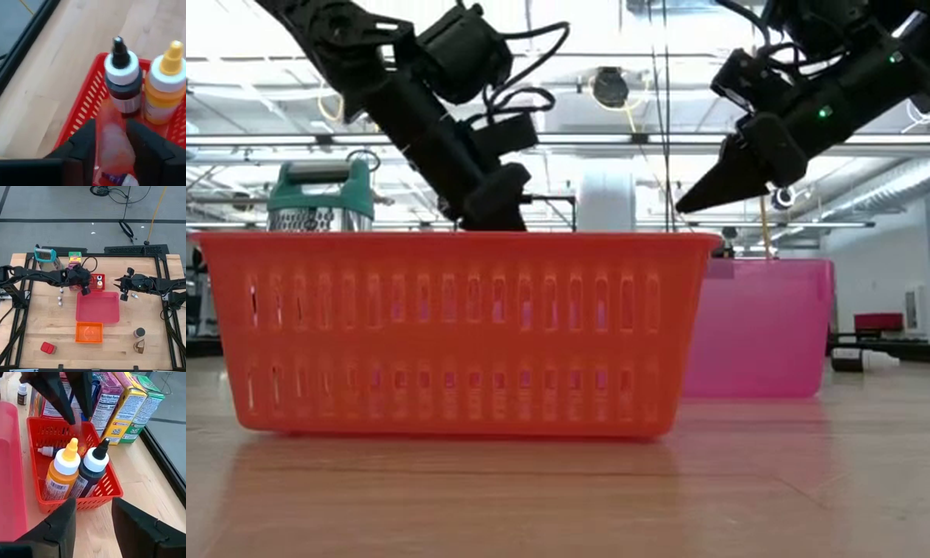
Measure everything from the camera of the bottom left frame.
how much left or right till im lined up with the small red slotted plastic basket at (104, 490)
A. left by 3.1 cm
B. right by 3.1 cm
B
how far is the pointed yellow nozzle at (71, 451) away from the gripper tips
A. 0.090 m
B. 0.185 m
A
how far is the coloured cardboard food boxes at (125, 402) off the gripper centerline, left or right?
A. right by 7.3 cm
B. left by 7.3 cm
A
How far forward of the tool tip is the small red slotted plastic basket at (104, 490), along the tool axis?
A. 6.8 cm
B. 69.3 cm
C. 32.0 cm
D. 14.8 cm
D
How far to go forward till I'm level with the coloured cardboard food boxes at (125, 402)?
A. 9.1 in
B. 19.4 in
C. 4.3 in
A
